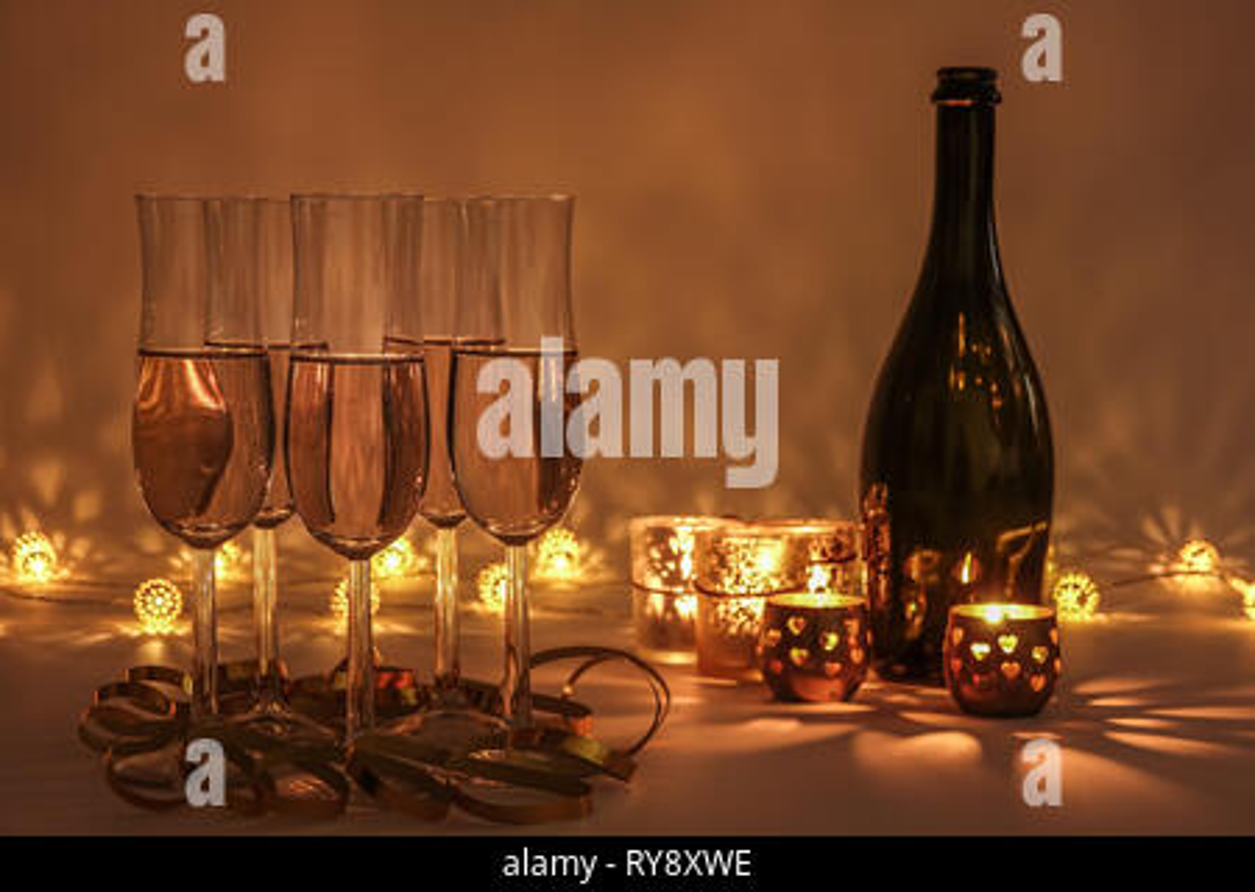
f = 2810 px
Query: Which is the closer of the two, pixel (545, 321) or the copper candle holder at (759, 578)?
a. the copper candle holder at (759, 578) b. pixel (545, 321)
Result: b.
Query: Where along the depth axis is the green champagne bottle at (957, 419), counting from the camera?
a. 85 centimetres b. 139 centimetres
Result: b.
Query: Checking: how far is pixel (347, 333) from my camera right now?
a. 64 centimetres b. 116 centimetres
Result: b.
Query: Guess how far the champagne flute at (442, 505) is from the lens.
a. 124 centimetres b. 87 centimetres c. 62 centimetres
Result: a.
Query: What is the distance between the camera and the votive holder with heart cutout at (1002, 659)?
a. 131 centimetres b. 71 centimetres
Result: a.
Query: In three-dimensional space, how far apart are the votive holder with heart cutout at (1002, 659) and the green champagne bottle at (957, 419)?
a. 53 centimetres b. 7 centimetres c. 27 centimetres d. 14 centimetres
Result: d.
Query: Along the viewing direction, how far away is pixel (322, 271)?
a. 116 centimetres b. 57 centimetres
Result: a.
